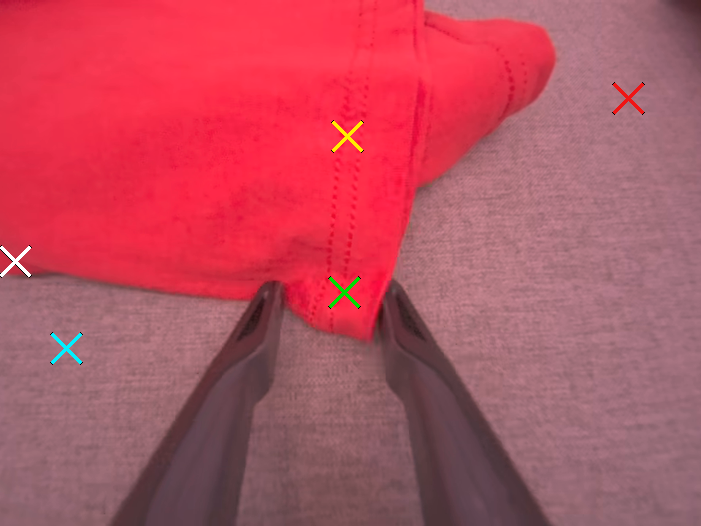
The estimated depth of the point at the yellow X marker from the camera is 91 mm.
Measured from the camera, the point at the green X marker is 98 mm away.
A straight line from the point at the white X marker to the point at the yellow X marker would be 100 mm long.
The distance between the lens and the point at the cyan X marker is 91 mm.
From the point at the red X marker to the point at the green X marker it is 136 mm.
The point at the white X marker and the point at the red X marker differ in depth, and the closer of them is the point at the white X marker.
